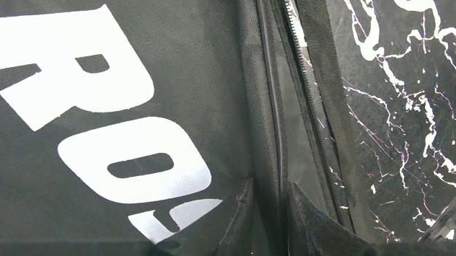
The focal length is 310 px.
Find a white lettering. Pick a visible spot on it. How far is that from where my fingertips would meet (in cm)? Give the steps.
Where the fingertips would meet: at (268, 187), depth ≈ 14.9 cm
White lettering: at (44, 40), depth ≈ 13.5 cm
Ahead = object depth - fingertip depth = 13.5 - 14.9 = -1.4 cm
Right of the fingertips ≈ -9.8 cm
Down from the fingertips ≈ -6.5 cm
Distance = √(ahead² + right² + down²) = √((-1.4)² + (-9.8)² + (-6.5)²) = 11.8 cm
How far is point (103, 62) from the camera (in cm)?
14.5
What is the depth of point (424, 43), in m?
0.22
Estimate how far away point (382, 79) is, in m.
0.22
